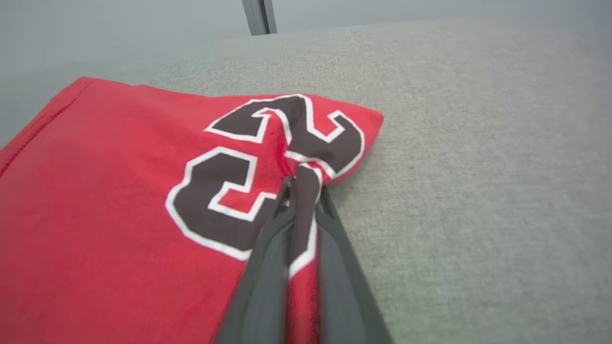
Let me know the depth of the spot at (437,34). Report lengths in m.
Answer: About 0.238 m
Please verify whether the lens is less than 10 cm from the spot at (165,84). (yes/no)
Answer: No
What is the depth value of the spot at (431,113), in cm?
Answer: About 15.6 cm
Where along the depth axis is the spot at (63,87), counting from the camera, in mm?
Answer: About 237 mm
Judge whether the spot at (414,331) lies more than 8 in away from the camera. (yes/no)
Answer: No
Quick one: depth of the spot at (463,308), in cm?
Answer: About 9.0 cm
